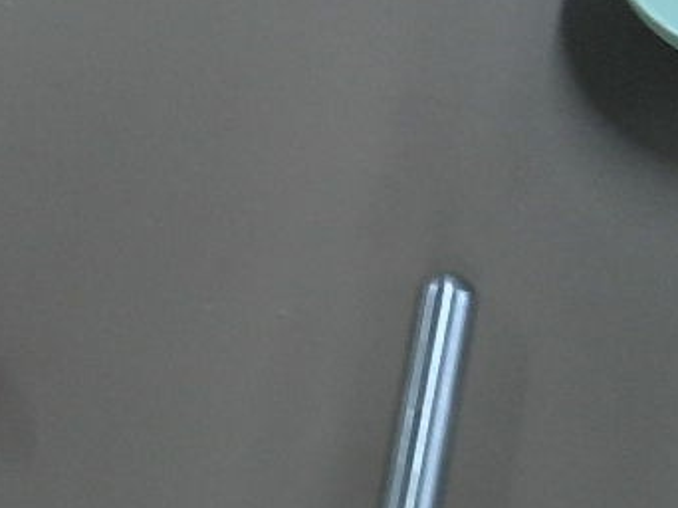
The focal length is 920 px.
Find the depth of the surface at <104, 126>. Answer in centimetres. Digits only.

43.1

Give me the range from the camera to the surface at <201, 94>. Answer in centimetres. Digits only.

42.0

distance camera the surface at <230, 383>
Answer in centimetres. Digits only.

39.4

